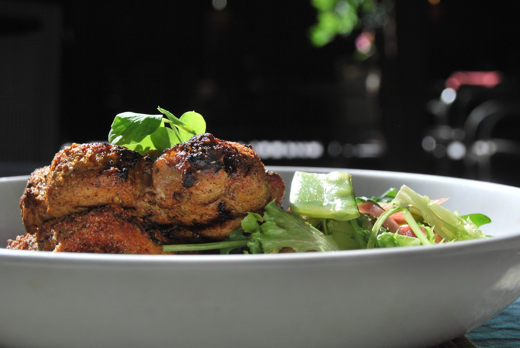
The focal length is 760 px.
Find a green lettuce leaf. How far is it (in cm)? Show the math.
Location: (438, 216)
Edge pixels: (397, 192), (484, 237)
Apparent span = sqrt((484 - 397)^2 + (237 - 192)^2) = 98 px
Actual span ≈ 4.5 cm
Depth = focal length * actual span / apparent span = 760 * 4.5 / 98 = 34.9 cm
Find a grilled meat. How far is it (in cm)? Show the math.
Location: (143, 197)
Edge pixels: (22, 212), (282, 181)
Apparent span = sqrt((282 - 22)^2 + (212 - 181)^2) = 262 px
Actual span ≈ 10.7 cm
Depth = focal length * actual span / apparent span = 760 * 10.7 / 262 = 31.0 cm
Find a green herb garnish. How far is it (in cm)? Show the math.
Location: (154, 130)
Edge pixels: (108, 134), (205, 126)
Apparent span = sqrt((205 - 108)^2 + (134 - 126)^2) = 97 px
Actual span ≈ 4.4 cm
Depth = focal length * actual span / apparent span = 760 * 4.4 / 97 = 34.5 cm
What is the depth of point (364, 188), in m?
0.453
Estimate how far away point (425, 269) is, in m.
0.238
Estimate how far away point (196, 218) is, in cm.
31.2
